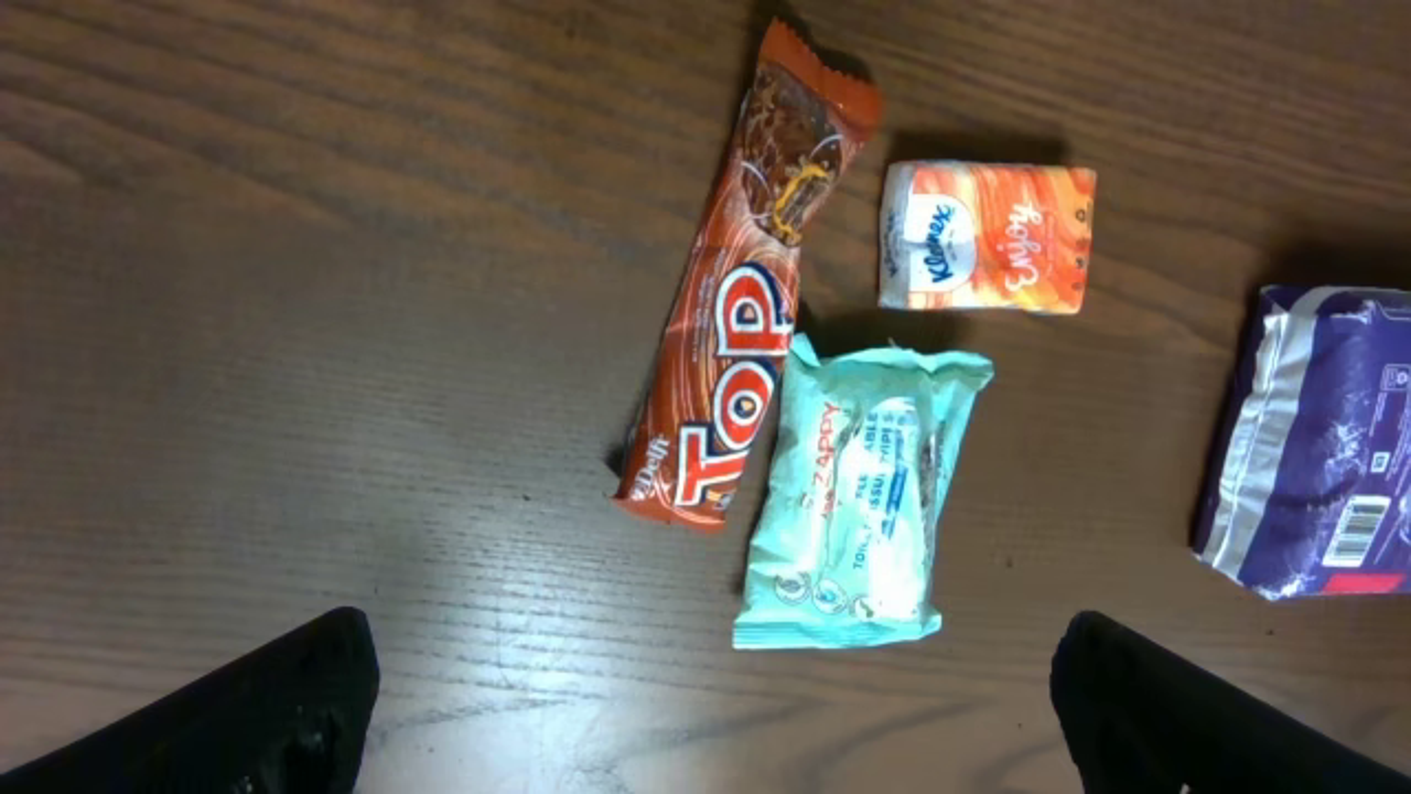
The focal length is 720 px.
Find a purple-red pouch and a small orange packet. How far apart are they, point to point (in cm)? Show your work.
Purple-red pouch: at (1306, 508), depth ≈ 29.1 cm
Small orange packet: at (986, 223), depth ≈ 24.6 cm
Offset in the image plane ≈ 18.3 cm
Depth offset = 29.1 - 24.6 = 4.5 cm
Straight-line distance = sqrt(offset in the image plane^2 + depth offset^2) = sqrt(18.3^2 + 4.5^2) = 18.8 cm
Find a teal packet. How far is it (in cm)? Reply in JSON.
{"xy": [874, 406], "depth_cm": 25.5}
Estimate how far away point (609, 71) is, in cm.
24.0
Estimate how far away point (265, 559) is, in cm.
25.9
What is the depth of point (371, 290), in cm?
24.3
